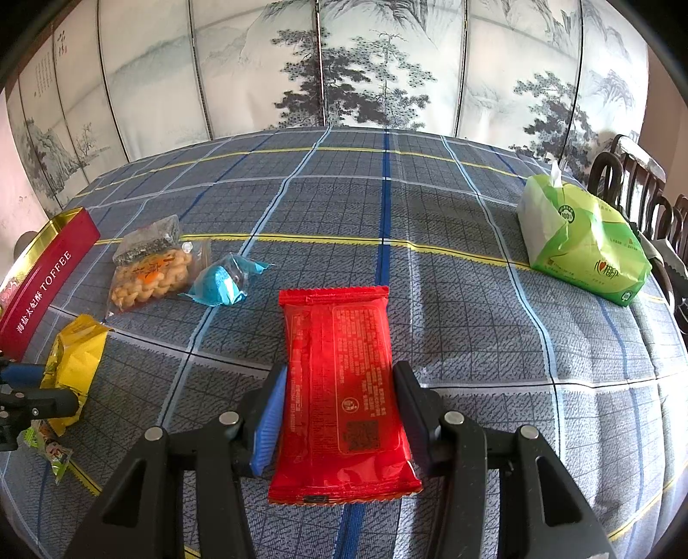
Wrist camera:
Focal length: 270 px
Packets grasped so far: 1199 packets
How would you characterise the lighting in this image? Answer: The scene is brightly and fairly evenly lit.
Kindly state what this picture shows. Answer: The picture shows a black gripper holding a red packet over a table with a checked cloth, on which several other packaged items are placed.
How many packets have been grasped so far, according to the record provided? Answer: 1199 packets
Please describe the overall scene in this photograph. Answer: A black gripper holds a red packet above a table covered with a dark grey-blue checked cloth with blue, white and yellow stripes. Other small packaged items, a red box marked "TOFFEE" and a green and white soft pack also rest on the table. Behind the table stands a folding screen painted with trees and mountains, and dark wooden chairs are visible at the right.
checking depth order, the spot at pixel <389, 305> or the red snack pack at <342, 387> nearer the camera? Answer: the red snack pack at <342, 387>
